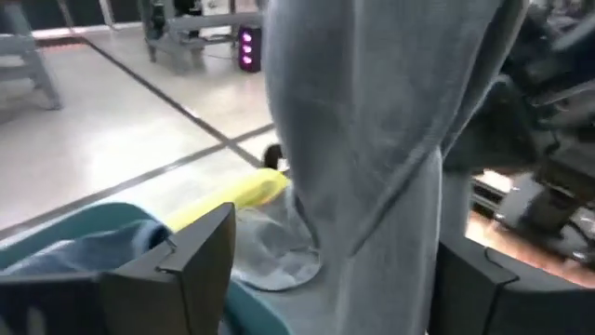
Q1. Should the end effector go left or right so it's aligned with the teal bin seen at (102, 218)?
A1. left

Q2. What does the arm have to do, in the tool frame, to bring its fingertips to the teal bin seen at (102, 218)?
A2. 222 millimetres to the left, 102 millimetres down and 186 millimetres forward

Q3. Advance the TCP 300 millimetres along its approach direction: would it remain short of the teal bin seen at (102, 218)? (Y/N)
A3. N

